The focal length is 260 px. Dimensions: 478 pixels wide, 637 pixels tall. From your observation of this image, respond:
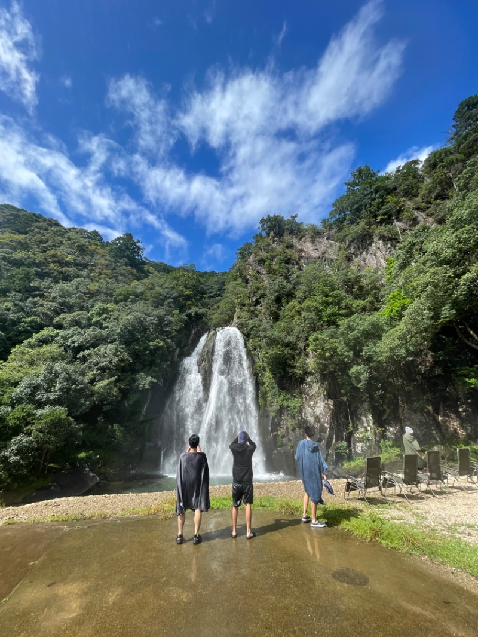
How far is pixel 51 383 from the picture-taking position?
1311 cm

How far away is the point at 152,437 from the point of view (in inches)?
812

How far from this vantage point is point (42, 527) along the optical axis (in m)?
5.09

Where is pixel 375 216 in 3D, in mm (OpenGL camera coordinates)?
(17002, 12761, -32375)

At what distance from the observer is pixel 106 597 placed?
270cm

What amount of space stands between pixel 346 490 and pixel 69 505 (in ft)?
23.2

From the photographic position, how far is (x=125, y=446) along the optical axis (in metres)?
17.6

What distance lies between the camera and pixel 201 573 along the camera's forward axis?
10.0 ft

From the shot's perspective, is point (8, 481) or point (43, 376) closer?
point (8, 481)

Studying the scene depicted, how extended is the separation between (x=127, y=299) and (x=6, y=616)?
28.8 metres

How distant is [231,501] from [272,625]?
15.4ft

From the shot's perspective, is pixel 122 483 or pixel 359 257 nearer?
pixel 122 483

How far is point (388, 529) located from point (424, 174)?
127ft

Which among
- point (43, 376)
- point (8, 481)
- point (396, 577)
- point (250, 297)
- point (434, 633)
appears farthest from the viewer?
point (250, 297)

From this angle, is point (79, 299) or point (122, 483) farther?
point (79, 299)

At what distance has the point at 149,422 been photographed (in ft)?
67.8

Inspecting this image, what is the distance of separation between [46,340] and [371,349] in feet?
69.3

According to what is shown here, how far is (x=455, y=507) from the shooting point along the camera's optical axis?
551 cm

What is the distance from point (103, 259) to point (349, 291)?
3735 centimetres

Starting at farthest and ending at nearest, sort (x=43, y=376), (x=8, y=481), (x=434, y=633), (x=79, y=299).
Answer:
(x=79, y=299) > (x=43, y=376) > (x=8, y=481) > (x=434, y=633)

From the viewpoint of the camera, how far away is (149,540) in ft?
13.6

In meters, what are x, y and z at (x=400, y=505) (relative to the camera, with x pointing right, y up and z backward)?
(3.51, -4.08, -5.67)

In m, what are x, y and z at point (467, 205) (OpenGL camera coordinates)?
(9.22, 4.57, -10.48)
